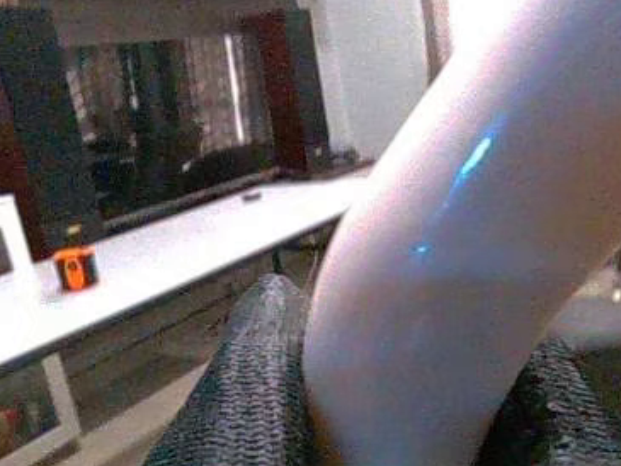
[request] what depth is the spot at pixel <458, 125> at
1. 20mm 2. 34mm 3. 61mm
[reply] 3
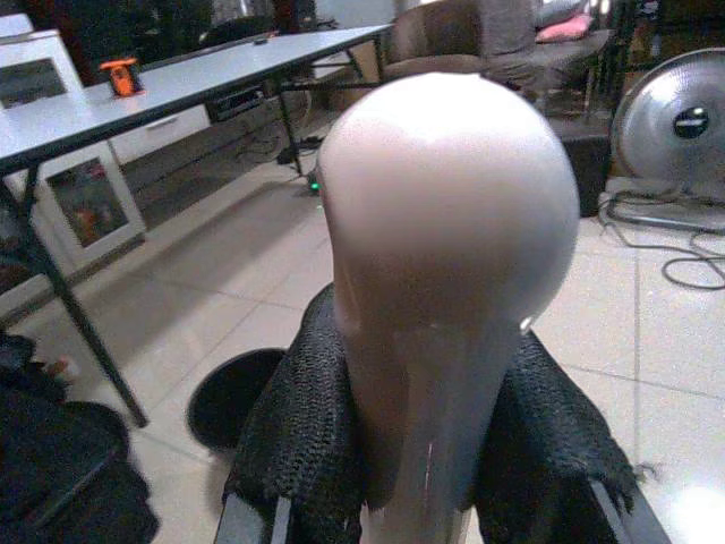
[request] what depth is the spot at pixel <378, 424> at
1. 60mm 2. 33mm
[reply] 1
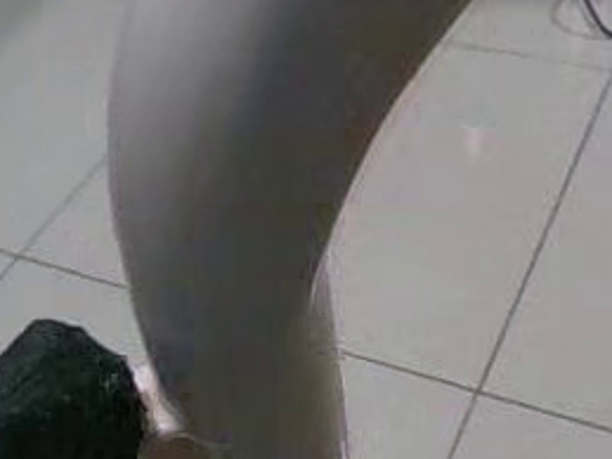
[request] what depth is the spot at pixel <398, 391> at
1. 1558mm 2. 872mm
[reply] 2
